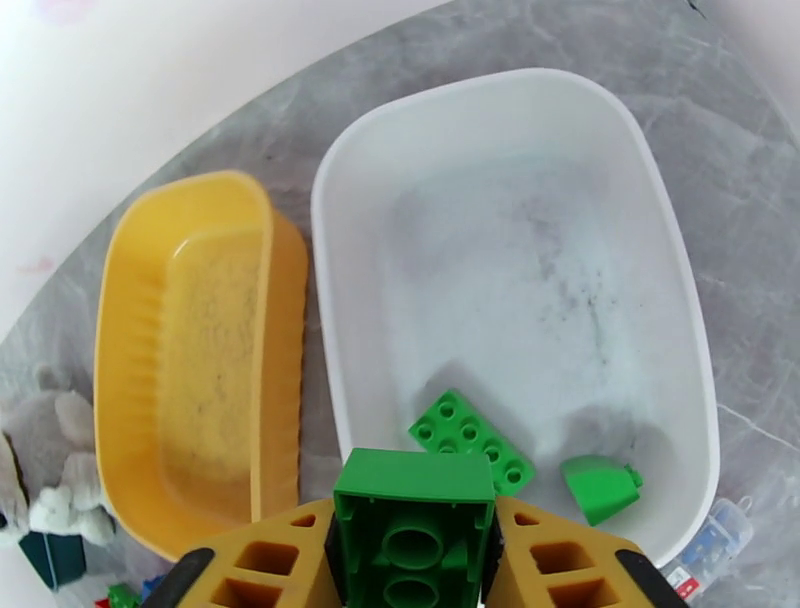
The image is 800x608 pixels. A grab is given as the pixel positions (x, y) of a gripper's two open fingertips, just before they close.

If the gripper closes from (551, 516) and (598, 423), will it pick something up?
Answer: Yes

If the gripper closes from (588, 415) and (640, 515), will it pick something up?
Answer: No

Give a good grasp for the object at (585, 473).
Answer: [[578, 517], [612, 437]]

